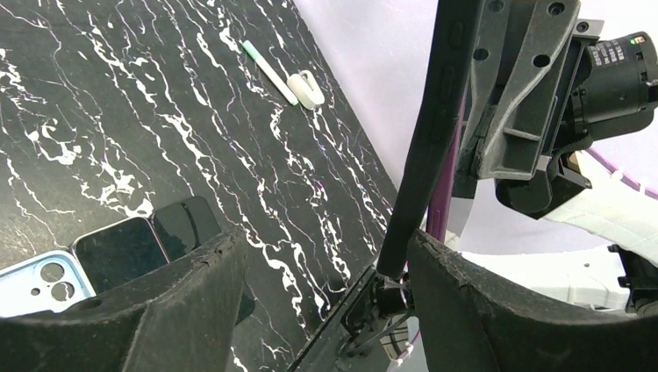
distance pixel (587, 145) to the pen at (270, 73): 45.1 cm
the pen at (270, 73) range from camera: 60.2 cm
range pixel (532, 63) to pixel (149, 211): 35.8 cm
